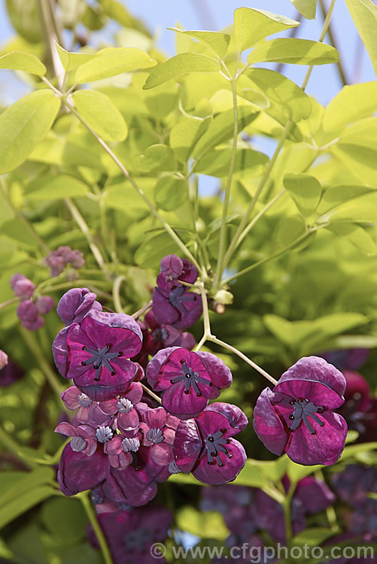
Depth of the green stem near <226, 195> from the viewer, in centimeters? Somewhere near 26.3 cm.
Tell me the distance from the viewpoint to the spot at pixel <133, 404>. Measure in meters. I'd estimate 0.224 m.
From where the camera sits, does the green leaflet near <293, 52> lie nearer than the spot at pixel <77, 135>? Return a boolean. True
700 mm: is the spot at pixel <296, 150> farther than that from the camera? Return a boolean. False
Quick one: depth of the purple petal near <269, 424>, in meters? Looks like 0.221 m.
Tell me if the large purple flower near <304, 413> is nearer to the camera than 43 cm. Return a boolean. True
